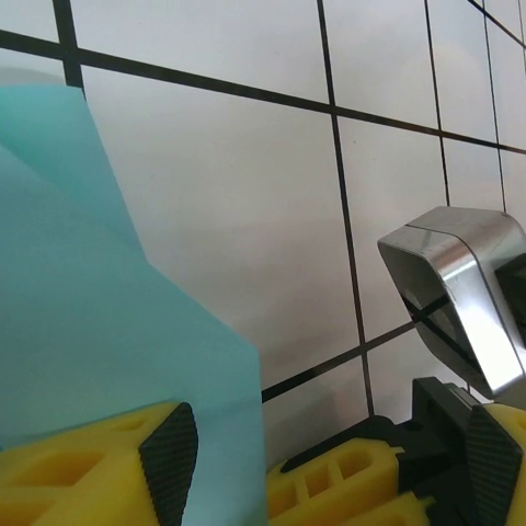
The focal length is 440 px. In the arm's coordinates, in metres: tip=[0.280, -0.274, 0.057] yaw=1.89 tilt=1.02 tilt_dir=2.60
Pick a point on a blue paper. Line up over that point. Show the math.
Blue paper: pixel (88, 336)
Going straight down, the gripper lands at: (201, 398)
Error right in the picture ≈ -0.036 m
Error up in the picture ≈ 0.018 m
Picture right, in the arm's axes = (cos(yaw), sin(yaw)) = (cos(1.89), sin(1.89)) = (-0.314, 0.949)
Picture up, in the arm's axes = (-sin(yaw), cos(yaw)) = (-0.949, -0.314)
Move = error right * picture right + error up * picture up = -0.036 * (-0.314, 0.949) + 0.018 * (-0.949, -0.314) = (-0.006, -0.040) m
Goal = tip + move = (0.280, -0.274) + (-0.006, -0.040) = (0.274, -0.314) m
Distance to move = sqrt((-0.006)^2 + (-0.040)^2) = 0.040 m
Already lined up (within 0.02 m)? 0.040 >= 0.02, so no
